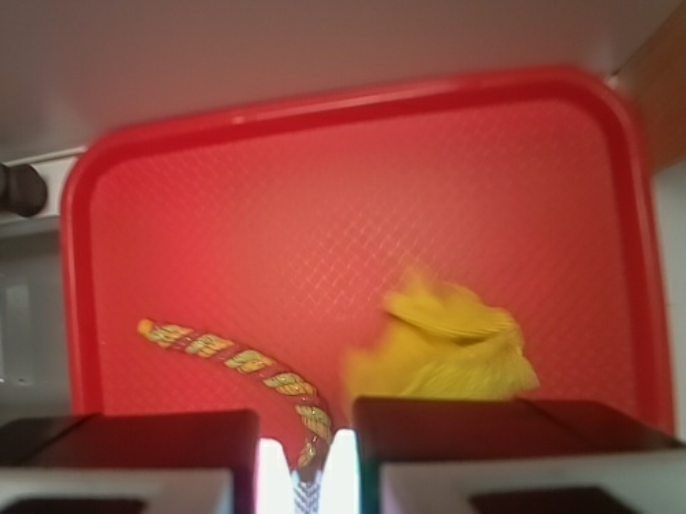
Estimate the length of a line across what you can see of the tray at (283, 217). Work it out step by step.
Actual span ≈ 39.3 cm
Edges: (69, 329), (656, 248)
Span in pixels = √((656 - 69)² + (329 - 248)²) = 593 px
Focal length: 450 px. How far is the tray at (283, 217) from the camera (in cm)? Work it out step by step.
Distance = focal length · actual span / span in pixels = 450 · 39.3 / 593 = 29.8 cm
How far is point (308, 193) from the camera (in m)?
0.314
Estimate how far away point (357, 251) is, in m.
0.307
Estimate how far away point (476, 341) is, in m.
0.286
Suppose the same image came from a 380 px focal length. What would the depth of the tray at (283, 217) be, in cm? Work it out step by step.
Distance = focal length · actual span / span in pixels = 380 · 39.3 / 593 = 25.2 cm
